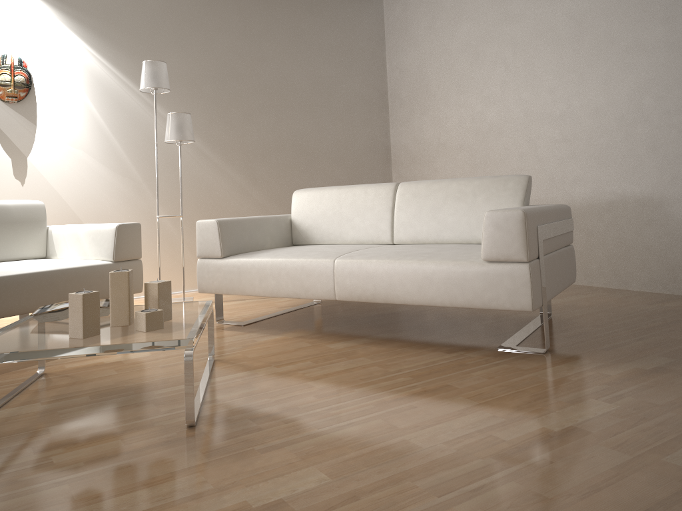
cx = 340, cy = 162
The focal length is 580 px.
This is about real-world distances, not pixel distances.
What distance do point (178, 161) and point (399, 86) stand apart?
226 cm

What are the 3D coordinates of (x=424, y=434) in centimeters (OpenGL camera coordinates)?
(22, -73, -157)

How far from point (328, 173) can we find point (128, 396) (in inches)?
137

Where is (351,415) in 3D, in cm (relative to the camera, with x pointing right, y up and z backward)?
(3, -75, -173)

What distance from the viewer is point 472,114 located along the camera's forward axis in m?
4.86

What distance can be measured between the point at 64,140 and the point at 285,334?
2357 mm

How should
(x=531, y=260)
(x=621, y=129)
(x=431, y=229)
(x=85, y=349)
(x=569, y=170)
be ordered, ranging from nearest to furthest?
(x=85, y=349)
(x=531, y=260)
(x=431, y=229)
(x=621, y=129)
(x=569, y=170)

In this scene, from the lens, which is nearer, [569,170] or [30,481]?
[30,481]

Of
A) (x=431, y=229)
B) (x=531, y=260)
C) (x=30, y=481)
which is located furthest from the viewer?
(x=431, y=229)

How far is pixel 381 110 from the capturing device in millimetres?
5756

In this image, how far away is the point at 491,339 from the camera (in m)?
2.58

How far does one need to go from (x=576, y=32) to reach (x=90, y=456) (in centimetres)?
379

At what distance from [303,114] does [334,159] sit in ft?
1.66

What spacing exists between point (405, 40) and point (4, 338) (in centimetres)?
444

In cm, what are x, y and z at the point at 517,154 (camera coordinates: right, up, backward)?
(135, 6, -446)

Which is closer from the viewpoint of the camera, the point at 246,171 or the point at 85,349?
the point at 85,349

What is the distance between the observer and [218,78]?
4849 mm

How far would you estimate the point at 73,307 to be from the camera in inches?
71.4

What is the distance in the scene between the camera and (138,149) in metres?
4.44

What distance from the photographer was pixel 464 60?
4938mm

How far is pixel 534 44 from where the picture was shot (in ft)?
14.2

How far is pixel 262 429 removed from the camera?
1.65 meters

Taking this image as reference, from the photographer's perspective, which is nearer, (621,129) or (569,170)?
(621,129)
